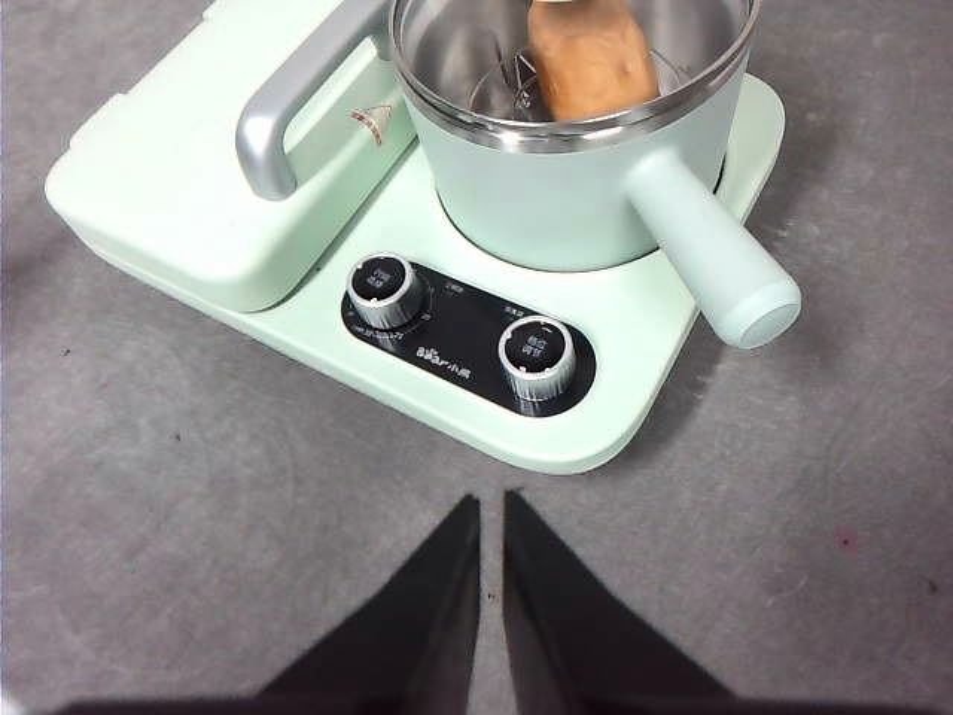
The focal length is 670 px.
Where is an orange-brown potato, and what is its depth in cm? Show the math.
Position in the image: (587, 43)
Endpoints: (536, 65), (643, 38)
Size in pixels = √((643 − 536)² + (65 − 38)²) = 110 px
Physical size ≈ 4.7 cm
Depth = focal length × physical size / size in pixels = 670 × 4.7 / 110 = 28.6 cm
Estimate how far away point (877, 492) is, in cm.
30.5
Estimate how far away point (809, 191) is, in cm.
39.1
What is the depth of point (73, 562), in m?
0.35
